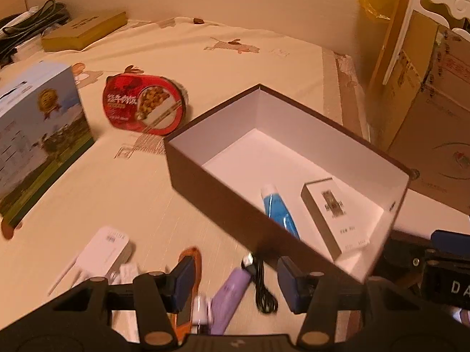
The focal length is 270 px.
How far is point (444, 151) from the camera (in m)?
0.484
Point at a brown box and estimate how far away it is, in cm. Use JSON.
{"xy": [258, 139], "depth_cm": 58.0}
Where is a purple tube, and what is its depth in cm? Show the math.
Pixel: (226, 300)
Endpoints: (214, 295), (237, 307)
Apparent size = sqrt((237 - 214)^2 + (307 - 295)^2) = 26 px
Physical size ≈ 3.6 cm
Distance = focal length * physical size / apparent size = 270 * 3.6 / 26 = 37.4 cm
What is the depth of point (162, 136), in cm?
57.2
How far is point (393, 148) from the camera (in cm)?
54.4
